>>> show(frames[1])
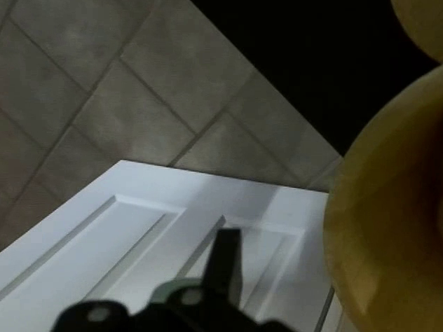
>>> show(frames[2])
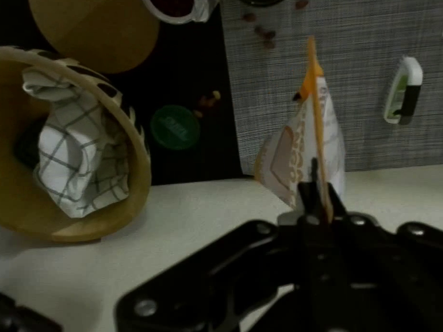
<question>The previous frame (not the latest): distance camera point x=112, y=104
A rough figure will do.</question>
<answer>152 cm</answer>
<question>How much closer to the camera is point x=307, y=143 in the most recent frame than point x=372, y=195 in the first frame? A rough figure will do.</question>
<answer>21 cm</answer>
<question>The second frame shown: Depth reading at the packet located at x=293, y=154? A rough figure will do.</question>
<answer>18 cm</answer>
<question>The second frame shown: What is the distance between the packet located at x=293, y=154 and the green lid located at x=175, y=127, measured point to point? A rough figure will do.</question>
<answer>47 cm</answer>
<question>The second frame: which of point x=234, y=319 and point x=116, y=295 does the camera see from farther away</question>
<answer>Point x=116, y=295</answer>
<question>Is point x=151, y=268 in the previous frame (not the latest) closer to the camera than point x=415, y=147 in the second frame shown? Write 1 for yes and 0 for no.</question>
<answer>0</answer>
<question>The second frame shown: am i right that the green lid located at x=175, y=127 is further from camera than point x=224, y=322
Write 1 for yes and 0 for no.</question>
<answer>1</answer>
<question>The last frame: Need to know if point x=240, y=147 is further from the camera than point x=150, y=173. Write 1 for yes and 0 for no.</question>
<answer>1</answer>
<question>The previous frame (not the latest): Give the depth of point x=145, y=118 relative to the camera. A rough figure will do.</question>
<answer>150 cm</answer>
